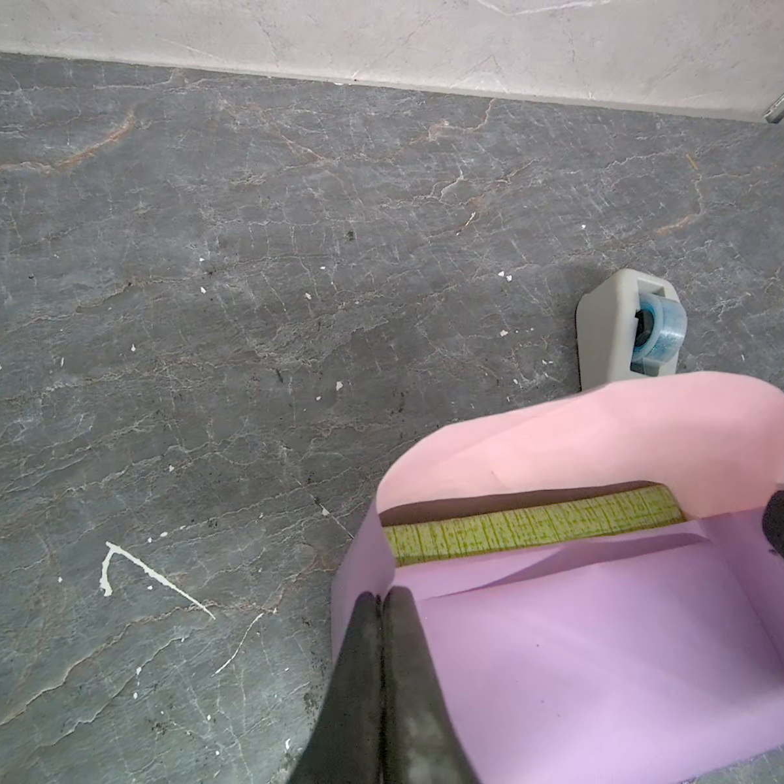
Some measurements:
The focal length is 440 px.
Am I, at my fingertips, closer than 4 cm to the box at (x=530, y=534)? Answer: no
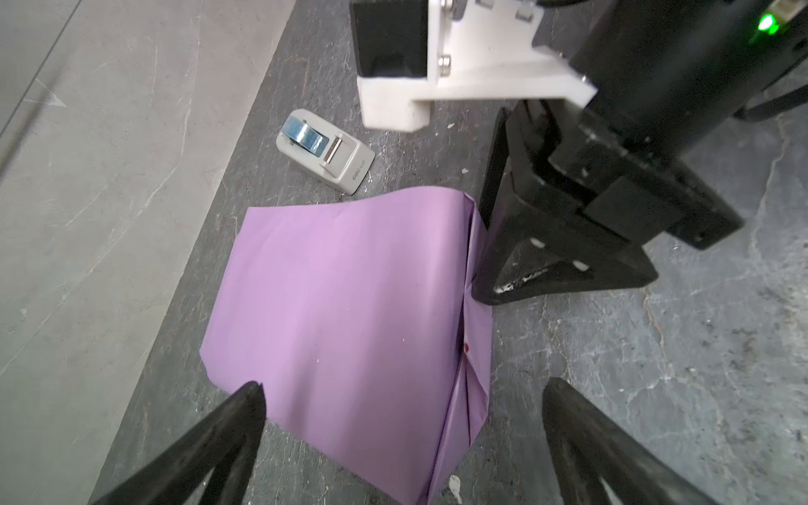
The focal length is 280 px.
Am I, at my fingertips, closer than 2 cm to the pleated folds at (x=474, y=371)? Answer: no
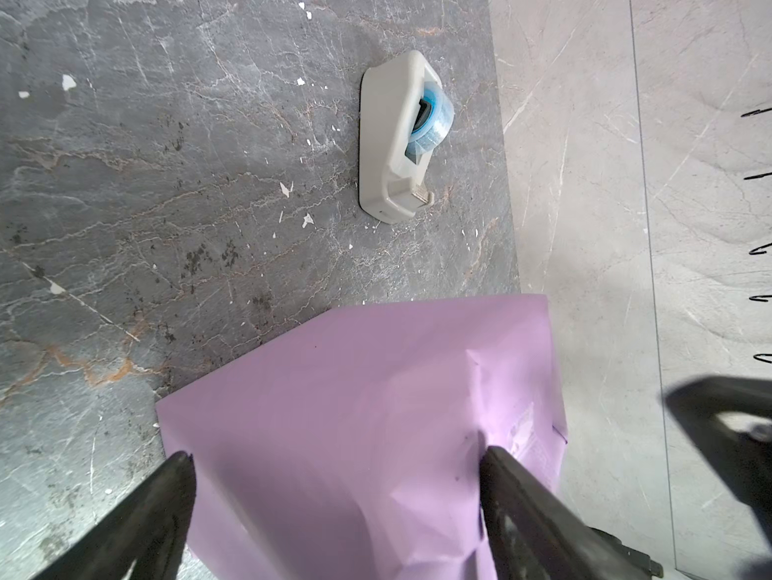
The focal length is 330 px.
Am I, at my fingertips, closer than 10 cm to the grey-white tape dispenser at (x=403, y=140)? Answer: no
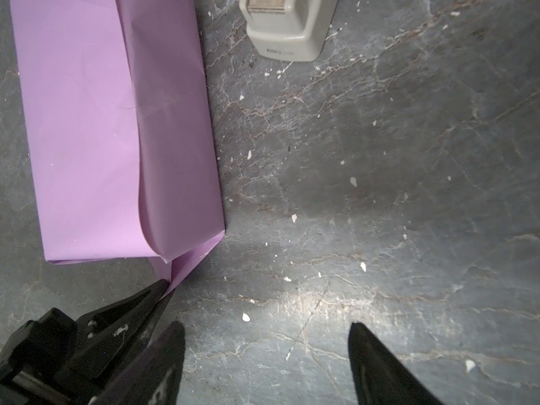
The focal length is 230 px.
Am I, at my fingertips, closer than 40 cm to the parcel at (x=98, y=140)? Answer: yes
